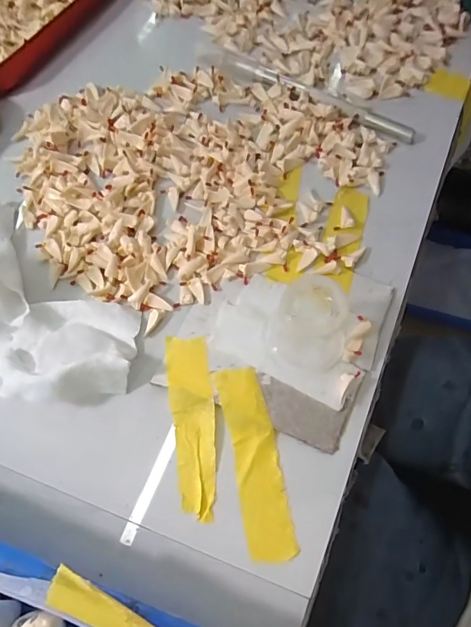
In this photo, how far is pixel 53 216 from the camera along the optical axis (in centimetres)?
24.3

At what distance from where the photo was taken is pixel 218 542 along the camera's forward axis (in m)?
0.173

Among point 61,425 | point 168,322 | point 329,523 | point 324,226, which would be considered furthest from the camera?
point 324,226

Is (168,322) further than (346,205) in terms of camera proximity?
No

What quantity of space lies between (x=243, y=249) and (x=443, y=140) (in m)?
0.142

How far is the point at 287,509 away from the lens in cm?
17.8

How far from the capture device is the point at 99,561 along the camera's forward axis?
0.170 metres

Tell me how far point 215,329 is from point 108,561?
0.112m

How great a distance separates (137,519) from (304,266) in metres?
0.144

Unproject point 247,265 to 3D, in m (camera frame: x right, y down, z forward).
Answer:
(0.006, -0.022, 0.226)

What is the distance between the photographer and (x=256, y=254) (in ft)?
0.760

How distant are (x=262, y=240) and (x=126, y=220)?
7.2cm

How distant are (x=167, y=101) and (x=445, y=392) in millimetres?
291

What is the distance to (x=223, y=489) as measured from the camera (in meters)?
0.183

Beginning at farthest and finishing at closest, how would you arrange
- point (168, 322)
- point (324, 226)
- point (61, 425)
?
point (324, 226), point (168, 322), point (61, 425)

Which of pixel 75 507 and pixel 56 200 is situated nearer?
pixel 75 507

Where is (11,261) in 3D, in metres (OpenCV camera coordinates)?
(-0.115, -0.025, 0.231)

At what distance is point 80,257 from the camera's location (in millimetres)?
231

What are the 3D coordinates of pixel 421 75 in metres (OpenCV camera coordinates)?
(0.115, -0.143, 0.289)

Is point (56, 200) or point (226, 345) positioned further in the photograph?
point (56, 200)

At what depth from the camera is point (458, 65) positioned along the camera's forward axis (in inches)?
11.65

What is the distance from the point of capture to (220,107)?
28.1cm

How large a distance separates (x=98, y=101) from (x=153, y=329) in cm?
15.3
